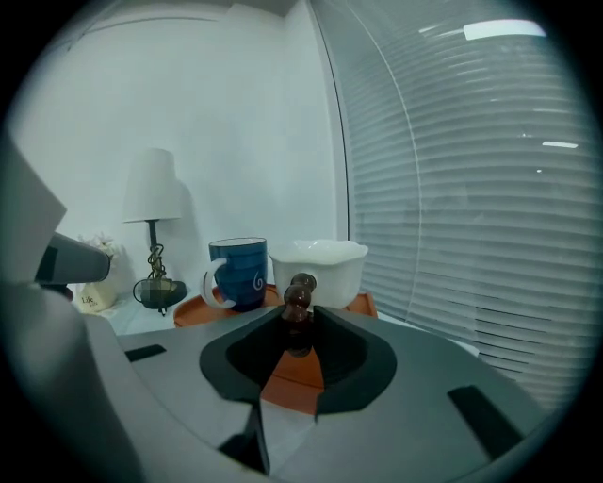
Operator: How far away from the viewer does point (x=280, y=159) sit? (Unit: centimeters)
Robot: 47.0 cm
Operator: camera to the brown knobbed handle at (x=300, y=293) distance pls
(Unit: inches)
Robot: 3.9 in
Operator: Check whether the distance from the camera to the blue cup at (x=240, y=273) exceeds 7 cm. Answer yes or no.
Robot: yes
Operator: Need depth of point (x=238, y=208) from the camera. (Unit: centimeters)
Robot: 45.3 cm
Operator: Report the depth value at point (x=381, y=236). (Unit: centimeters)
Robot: 28.2 cm
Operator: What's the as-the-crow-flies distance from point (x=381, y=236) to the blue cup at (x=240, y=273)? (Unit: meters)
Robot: 0.275 m
